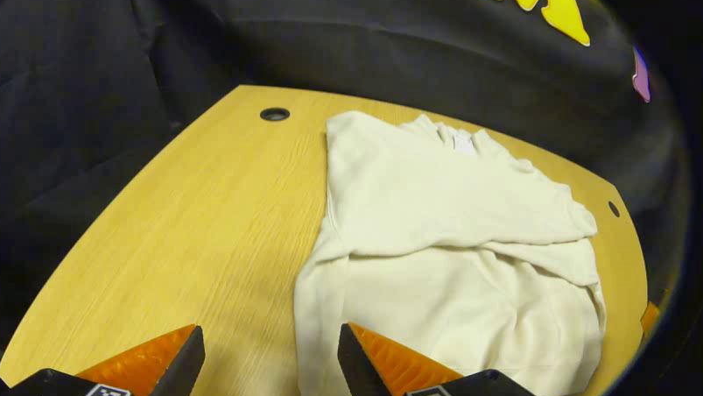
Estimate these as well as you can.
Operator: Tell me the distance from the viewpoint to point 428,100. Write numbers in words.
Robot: fifty-seven centimetres
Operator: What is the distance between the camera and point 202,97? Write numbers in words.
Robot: sixty-one centimetres
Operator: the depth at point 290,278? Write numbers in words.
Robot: twenty-five centimetres
